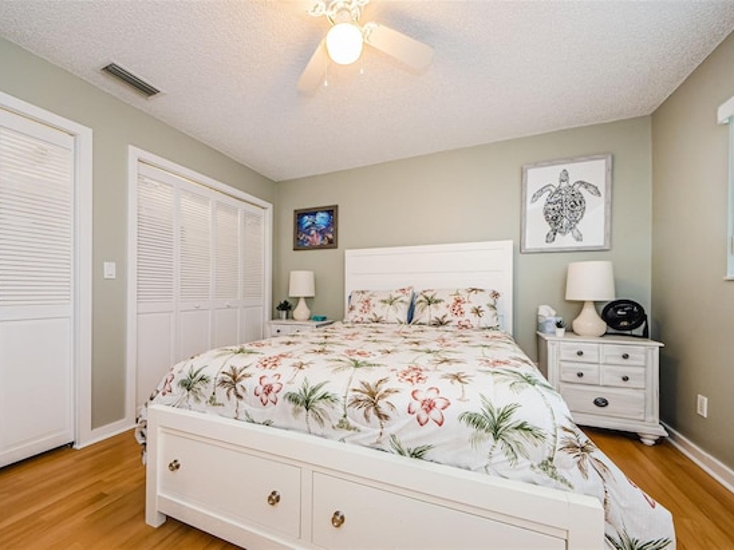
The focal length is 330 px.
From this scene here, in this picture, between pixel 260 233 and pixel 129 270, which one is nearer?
pixel 129 270

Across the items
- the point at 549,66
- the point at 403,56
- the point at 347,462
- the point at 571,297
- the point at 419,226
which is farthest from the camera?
the point at 419,226

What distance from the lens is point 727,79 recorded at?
187 cm

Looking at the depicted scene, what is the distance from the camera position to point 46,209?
186cm

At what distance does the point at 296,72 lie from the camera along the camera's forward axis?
205cm

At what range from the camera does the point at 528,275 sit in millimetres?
2972

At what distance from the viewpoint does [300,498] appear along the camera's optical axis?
114 cm

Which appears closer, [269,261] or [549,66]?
[549,66]

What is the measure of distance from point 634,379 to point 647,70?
1.96 metres

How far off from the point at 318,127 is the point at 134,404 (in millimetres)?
2589

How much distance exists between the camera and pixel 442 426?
40.1 inches

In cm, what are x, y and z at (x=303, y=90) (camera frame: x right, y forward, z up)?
(-38, 190, 108)

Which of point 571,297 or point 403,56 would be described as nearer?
point 403,56

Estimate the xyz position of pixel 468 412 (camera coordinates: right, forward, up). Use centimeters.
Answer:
(30, 101, -41)

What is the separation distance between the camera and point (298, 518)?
45.1 inches

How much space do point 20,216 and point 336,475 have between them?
2.21m

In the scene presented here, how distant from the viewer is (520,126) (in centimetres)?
281

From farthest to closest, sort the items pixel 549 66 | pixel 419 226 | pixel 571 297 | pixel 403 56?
pixel 419 226, pixel 571 297, pixel 549 66, pixel 403 56

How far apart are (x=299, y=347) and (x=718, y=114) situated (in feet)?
8.43

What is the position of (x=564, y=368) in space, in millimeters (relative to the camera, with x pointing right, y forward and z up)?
(1383, 2417, -662)

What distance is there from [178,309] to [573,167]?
3.54 m

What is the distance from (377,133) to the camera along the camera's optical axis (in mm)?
2861

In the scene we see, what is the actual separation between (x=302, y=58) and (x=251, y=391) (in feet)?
6.07
